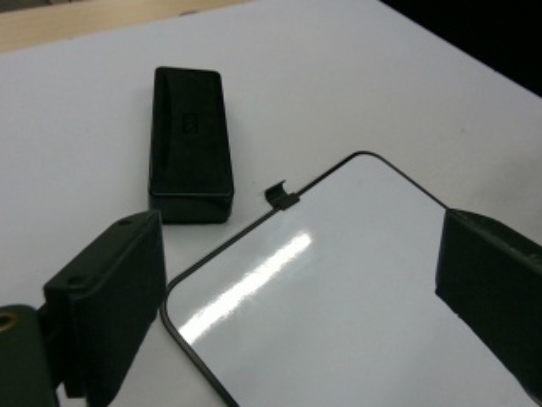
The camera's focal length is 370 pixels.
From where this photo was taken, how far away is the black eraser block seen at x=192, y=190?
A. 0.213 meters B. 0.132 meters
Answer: A
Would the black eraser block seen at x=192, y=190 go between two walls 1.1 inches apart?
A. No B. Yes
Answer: A
